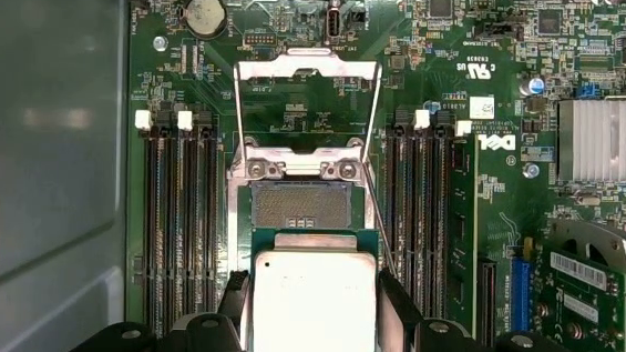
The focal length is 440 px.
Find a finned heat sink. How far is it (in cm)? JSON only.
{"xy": [599, 138], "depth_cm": 22.0}
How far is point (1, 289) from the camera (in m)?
0.129
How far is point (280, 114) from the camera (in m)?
0.228
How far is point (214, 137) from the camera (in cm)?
22.4
